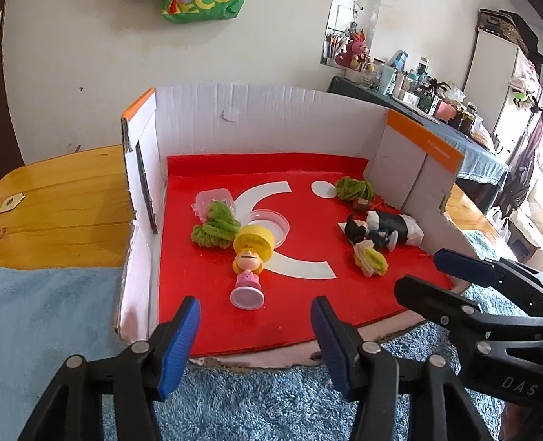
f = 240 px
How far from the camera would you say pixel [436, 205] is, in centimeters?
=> Around 21.5 cm.
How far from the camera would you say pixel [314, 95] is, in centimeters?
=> Maybe 24.3 cm.
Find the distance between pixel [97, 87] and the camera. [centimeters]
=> Depth: 81.6 cm.
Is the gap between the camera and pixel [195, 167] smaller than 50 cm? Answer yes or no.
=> Yes.
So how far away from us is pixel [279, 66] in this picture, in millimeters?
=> 1051 mm from the camera.
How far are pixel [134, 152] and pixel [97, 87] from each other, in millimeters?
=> 1180 mm
